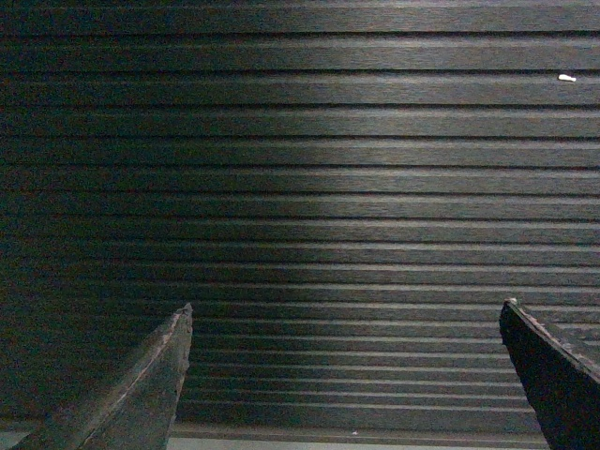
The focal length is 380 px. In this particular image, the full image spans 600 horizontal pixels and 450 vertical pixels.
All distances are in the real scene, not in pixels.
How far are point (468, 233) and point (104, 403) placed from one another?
0.312 metres

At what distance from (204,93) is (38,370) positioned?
36.5 centimetres

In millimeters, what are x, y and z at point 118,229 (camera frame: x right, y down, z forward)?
(-166, -2, 331)

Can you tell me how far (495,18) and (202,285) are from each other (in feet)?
1.025

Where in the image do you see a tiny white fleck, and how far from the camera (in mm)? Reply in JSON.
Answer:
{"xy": [567, 77], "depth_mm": 258}

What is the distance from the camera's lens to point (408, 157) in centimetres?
28.9

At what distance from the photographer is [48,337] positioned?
15.46 inches

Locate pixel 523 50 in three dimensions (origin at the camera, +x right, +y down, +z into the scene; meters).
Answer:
(0.145, -0.122, 0.251)

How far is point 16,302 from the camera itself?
0.373 metres

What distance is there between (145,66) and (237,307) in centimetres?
22.2

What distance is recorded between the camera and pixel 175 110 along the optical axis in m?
0.277

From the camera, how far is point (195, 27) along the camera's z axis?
0.823ft

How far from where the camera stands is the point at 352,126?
279 millimetres

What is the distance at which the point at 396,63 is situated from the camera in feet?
0.839

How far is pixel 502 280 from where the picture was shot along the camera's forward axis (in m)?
0.342

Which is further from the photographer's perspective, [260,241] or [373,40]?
[260,241]

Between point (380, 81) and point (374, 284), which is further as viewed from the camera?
point (374, 284)

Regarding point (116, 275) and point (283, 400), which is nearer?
point (116, 275)
